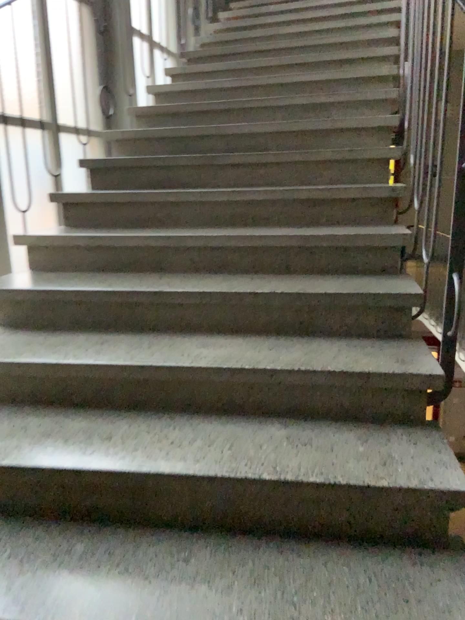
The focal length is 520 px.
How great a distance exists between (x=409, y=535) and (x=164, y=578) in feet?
1.86

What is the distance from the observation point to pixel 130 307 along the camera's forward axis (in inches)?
74.0

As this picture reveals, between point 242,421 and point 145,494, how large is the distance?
0.35 meters

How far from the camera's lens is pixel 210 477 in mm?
1270

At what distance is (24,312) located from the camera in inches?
77.6

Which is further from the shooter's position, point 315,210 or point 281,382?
point 315,210

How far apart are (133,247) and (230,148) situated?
100 cm

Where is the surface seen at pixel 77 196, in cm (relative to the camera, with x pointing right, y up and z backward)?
(-74, 51, -249)

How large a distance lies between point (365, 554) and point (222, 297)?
3.07ft

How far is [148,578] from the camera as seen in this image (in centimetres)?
112

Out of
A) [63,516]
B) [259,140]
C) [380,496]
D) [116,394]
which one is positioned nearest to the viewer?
[380,496]

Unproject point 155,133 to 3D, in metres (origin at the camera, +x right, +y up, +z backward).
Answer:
(-0.45, 1.00, -3.04)

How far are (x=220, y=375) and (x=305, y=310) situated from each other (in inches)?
16.5

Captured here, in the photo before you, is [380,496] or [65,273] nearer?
[380,496]

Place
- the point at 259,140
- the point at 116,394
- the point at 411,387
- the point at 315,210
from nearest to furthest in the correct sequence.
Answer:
the point at 411,387 → the point at 116,394 → the point at 315,210 → the point at 259,140

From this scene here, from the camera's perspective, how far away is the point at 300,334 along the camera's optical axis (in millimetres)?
1737

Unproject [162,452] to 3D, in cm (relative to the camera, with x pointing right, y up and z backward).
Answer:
(-18, -38, -132)

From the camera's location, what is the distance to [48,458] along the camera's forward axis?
131 centimetres

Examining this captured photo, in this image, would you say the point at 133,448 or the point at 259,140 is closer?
the point at 133,448

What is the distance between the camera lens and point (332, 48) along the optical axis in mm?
3605

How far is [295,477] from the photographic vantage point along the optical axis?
4.06 feet

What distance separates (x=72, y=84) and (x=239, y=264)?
172 cm

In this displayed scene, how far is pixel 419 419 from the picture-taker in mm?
1456
